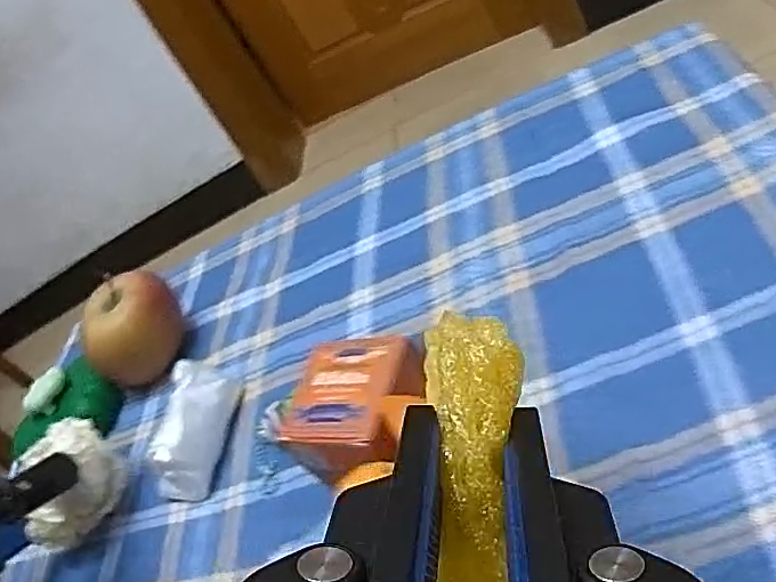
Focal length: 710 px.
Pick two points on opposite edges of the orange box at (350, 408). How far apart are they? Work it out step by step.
Actual size ≈ 5.8 cm
Opposite edges: (321, 476), (382, 335)
Size in the image = √((382 − 321)² + (476 − 335)²) = 154 px
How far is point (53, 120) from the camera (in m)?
1.710
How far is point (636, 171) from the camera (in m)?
0.350
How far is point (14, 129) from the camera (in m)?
1.701
